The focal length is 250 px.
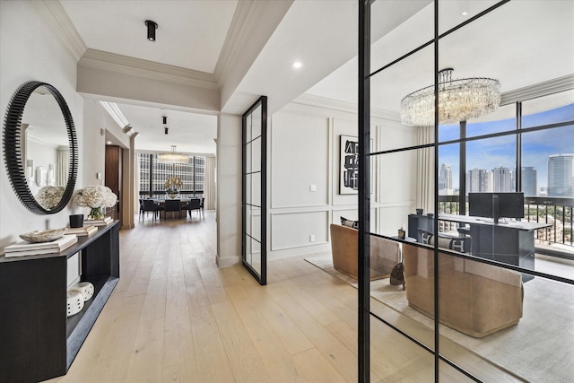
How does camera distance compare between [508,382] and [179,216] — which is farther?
[179,216]

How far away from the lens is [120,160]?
648 centimetres

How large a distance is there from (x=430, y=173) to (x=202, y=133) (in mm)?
7057

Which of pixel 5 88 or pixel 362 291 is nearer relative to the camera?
pixel 362 291

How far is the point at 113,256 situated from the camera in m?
3.17

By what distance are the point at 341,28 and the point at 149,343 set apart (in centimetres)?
277

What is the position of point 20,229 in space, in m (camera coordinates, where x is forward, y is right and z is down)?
(1.91, -2.07, 0.29)

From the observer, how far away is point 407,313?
1.13 metres

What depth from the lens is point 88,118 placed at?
3.38 meters

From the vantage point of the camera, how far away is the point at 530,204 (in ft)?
2.41

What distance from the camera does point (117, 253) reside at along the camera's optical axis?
327cm

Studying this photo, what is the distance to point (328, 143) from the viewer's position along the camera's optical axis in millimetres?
4602

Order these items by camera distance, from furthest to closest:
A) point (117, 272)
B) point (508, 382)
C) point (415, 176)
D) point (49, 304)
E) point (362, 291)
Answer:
1. point (117, 272)
2. point (49, 304)
3. point (362, 291)
4. point (415, 176)
5. point (508, 382)

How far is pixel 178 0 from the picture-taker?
82.9 inches

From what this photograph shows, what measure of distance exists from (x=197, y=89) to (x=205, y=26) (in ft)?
3.91

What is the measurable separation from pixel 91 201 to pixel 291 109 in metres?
3.16

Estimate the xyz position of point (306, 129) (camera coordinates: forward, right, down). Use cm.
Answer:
(443, 35, -112)

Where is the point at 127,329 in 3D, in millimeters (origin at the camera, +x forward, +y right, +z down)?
(2133, -1382, 1199)

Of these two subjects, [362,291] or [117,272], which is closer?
[362,291]

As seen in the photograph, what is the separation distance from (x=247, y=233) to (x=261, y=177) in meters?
1.12

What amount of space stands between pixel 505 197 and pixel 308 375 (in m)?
1.56

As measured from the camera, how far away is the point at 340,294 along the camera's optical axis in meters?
2.84

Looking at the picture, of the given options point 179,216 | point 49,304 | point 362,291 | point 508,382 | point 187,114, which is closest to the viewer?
point 508,382
